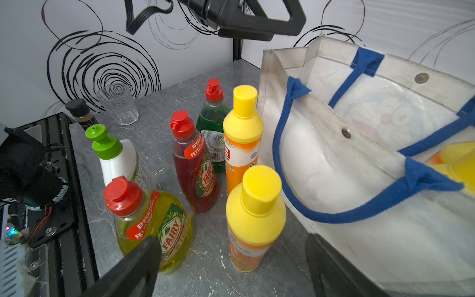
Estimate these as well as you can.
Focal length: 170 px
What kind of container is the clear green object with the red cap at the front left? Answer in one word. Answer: Bottle
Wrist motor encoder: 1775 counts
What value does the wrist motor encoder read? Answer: 1775 counts
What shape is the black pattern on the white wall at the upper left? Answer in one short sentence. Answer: It is a spiral.
what sideways move puts the gripper in line with the drooping handle near x=331, y=218? No need to be exact. Reply in plain English. Answer: It comes to 0.13 m to the right.
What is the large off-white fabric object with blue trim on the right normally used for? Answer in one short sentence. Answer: It is normally used for holding and carrying things.
From the fingertips, how far forward (along the gripper axis) is the drooping handle near x=331, y=218? No need to be exact. Reply in plain English. Answer: It's 0.10 m.
